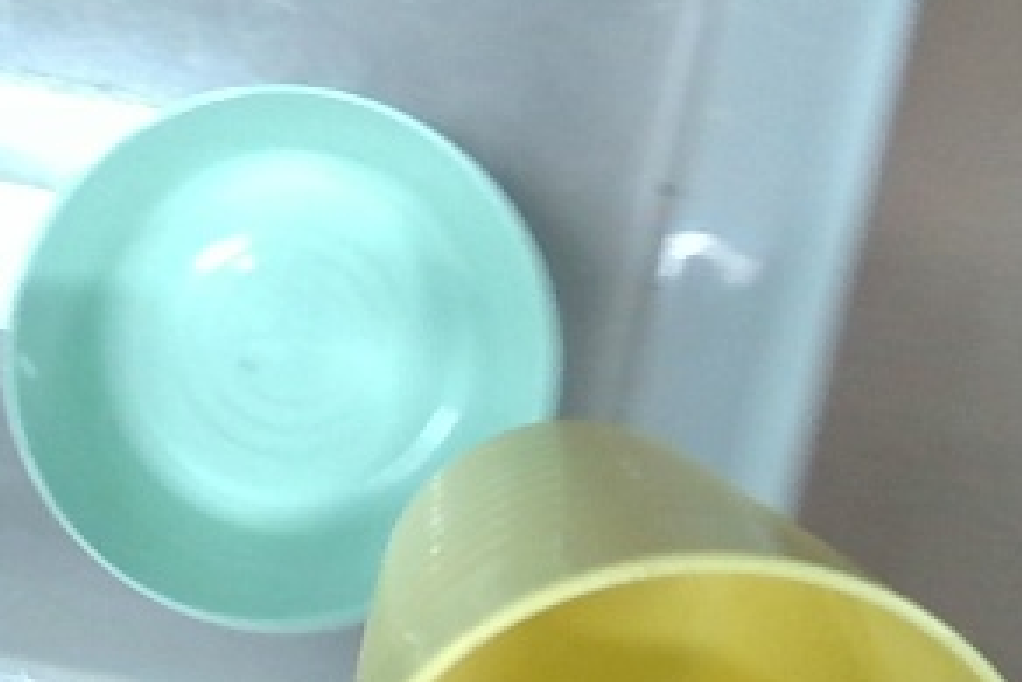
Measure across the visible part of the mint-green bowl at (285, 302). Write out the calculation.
Physical span ≈ 12.9 cm
Opposite edges: (84, 546), (453, 144)
Span in pixels = √((453 - 84)² + (546 - 144)²) = 546 px
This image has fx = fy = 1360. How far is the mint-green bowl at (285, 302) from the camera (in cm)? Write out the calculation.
Distance = focal length × physical span / span in pixels = 1360 × 12.9 / 546 = 32.1 cm
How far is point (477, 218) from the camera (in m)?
0.332
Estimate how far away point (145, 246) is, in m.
0.337
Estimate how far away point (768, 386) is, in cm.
25.8
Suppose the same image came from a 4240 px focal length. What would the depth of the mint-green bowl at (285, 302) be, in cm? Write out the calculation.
Distance = focal length × physical span / span in pixels = 4240 × 12.9 / 546 = 100.2 cm
